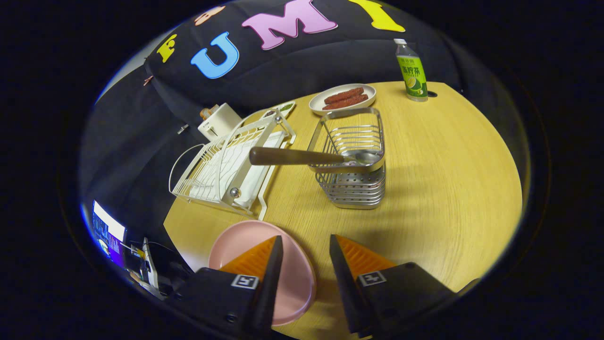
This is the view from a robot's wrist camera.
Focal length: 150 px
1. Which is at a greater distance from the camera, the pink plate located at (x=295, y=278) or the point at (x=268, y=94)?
The point at (x=268, y=94) is further.
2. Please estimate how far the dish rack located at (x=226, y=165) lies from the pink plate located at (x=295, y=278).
Roughly 0.431 meters.
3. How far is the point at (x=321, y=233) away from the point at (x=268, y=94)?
Approximately 0.701 meters.
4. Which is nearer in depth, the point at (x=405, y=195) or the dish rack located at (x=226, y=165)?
The point at (x=405, y=195) is nearer.
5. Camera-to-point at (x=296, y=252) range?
0.165 meters or so.
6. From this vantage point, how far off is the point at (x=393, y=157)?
The point at (x=393, y=157) sits about 0.218 meters away.
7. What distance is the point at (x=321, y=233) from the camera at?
Looks like 0.192 meters.
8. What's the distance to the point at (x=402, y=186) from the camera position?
0.183 meters.
